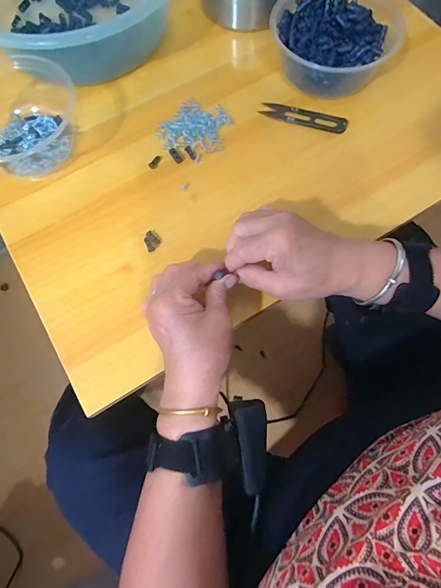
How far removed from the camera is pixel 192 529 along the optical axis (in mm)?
239

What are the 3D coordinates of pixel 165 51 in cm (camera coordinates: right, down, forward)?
(-7.0, -30.9, 45.7)

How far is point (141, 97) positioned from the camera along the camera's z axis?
1.433 ft

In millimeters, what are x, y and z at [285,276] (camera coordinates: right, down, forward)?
(53, -14, 293)

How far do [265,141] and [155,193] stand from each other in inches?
5.33

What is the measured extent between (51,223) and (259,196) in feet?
0.732

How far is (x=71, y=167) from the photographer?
397 millimetres

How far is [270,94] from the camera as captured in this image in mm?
423

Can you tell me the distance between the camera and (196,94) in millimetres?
431

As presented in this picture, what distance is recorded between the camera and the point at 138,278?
0.358 m

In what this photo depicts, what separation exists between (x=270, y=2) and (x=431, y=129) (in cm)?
25.6

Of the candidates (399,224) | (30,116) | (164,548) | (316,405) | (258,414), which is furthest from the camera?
(316,405)

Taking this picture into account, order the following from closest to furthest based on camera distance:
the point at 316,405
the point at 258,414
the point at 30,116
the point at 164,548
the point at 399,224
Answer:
the point at 164,548 < the point at 258,414 < the point at 399,224 < the point at 30,116 < the point at 316,405

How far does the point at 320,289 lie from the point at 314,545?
173mm

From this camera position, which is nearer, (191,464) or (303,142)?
(191,464)

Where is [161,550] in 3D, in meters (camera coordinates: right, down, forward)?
(-0.039, 0.168, 0.236)

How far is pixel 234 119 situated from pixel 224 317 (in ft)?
0.833

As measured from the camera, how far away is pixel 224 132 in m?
0.407

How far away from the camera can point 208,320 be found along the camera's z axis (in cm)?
27.4

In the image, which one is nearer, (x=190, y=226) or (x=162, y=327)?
(x=162, y=327)

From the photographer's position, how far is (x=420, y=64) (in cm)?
42.3

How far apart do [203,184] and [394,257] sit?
0.677ft

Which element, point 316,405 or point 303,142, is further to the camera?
point 316,405
